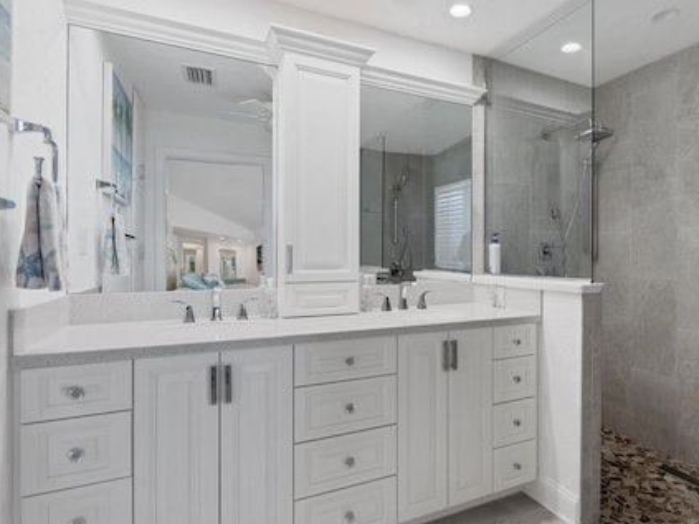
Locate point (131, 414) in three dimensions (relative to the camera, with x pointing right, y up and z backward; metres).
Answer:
(-0.71, -0.50, -1.58)

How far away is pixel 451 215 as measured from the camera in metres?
2.66

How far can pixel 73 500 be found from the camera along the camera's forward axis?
1.55 meters

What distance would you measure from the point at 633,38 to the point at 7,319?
11.0 feet

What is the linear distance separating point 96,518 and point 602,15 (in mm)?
3229

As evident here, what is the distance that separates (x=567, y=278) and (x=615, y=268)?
118 cm

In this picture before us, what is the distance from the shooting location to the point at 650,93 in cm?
257

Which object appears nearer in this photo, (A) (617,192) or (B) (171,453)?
(B) (171,453)

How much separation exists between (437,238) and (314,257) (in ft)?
2.91

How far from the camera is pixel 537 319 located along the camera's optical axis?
2113 millimetres

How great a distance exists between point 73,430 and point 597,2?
300 centimetres

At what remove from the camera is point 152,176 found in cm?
218

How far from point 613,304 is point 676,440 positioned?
950 millimetres

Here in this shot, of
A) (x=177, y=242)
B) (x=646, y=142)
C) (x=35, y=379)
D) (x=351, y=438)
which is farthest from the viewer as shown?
(x=646, y=142)

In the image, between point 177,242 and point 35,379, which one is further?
point 177,242

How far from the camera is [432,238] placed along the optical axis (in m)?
2.64

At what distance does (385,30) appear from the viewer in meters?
2.43

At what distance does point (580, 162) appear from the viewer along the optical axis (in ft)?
7.16

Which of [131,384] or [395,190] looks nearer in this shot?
[131,384]

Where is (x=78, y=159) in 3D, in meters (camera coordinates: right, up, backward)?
(-1.16, 0.46, -2.01)

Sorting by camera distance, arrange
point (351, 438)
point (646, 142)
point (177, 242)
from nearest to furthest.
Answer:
point (351, 438) → point (177, 242) → point (646, 142)

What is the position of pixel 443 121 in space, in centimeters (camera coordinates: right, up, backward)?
(65, 94, -263)

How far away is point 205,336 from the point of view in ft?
5.64
